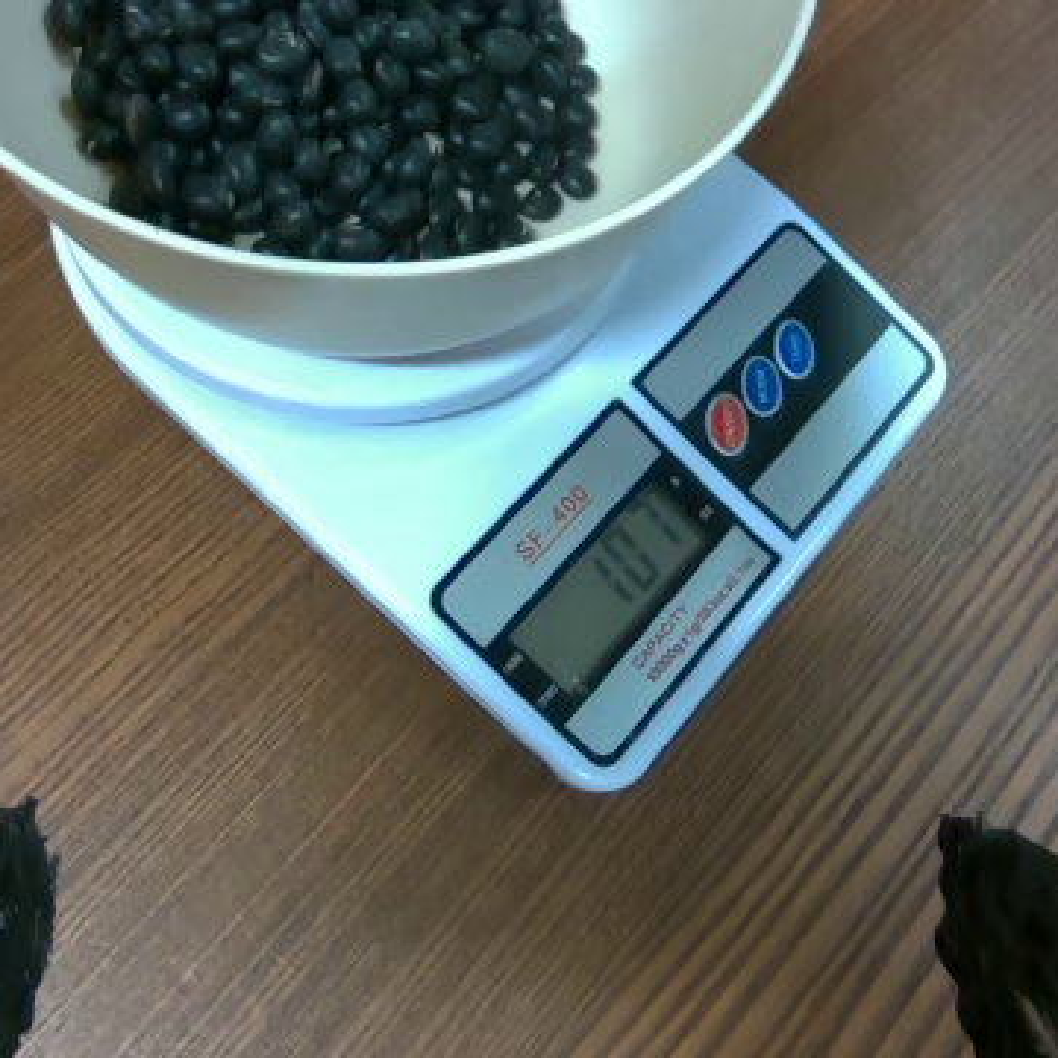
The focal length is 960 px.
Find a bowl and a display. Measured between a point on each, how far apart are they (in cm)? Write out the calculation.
Bowl: at (695, 57), depth ≈ 20.5 cm
Display: at (621, 577), depth ≈ 22.2 cm
Difference across the image ≈ 11.4 cm
Depth difference = 22.2 − 20.5 = 1.7 cm
Distance = √(difference across the image² + depth difference²) = √(11.4² + 1.7²) = 11.5 cm
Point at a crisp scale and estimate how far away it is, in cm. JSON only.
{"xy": [577, 489], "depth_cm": 22.3}
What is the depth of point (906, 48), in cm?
30.4
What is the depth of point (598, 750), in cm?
21.2
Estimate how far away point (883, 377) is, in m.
0.248
